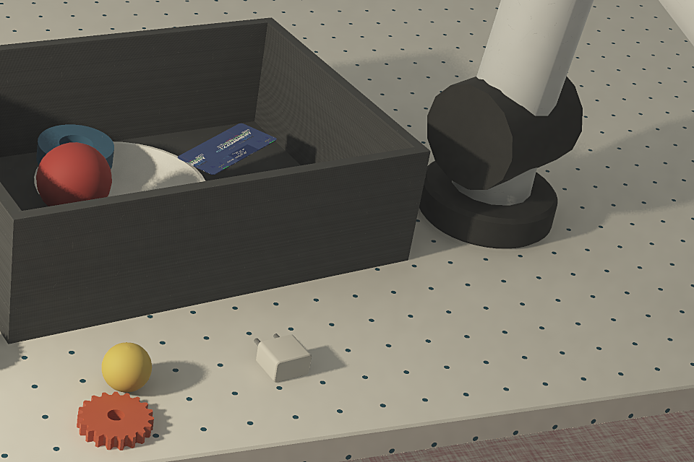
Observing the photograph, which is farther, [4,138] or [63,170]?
[4,138]

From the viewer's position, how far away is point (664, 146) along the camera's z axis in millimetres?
1732

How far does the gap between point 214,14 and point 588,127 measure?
48.5 cm

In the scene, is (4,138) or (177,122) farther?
(177,122)

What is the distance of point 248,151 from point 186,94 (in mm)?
140

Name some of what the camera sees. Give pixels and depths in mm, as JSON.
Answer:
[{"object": "gear", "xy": [110, 430], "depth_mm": 1134}, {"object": "ball", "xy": [126, 367], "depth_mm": 1169}]

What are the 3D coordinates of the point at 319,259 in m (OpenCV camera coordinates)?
(-0.025, 0.026, 1.366)

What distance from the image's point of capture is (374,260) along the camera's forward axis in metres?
1.405

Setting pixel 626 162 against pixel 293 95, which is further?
pixel 626 162

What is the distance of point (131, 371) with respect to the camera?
3.839 feet

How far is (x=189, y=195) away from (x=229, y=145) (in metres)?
0.229

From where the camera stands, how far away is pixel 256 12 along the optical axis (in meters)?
1.884

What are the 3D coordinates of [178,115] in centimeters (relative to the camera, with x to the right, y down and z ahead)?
(-17.6, -12.1, 156.4)

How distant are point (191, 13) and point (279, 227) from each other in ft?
2.004

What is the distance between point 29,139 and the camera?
148.1cm

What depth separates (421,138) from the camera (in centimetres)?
165.5

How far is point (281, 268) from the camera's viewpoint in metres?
1.346

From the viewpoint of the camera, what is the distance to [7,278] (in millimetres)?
1198
